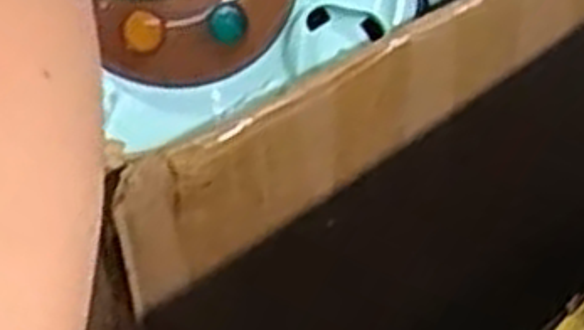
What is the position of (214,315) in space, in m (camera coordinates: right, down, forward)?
(-0.067, 0.132, 1.091)

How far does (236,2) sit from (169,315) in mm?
391

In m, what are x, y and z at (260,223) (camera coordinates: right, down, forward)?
(-0.019, 0.035, 0.745)

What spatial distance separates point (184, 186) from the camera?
27.79 inches

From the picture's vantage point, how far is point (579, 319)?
354 mm

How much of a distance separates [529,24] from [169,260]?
272mm

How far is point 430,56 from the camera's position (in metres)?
0.767

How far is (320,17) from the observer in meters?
0.804

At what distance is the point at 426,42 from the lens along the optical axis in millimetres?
761

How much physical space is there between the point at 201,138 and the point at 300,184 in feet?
0.268

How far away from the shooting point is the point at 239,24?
2.500ft

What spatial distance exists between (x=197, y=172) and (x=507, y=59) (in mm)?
225

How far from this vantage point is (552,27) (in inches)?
31.79

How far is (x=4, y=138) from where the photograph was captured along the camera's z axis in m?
0.223

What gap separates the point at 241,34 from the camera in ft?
2.512

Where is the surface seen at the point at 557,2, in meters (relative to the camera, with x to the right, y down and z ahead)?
(0.173, -0.106, 0.795)
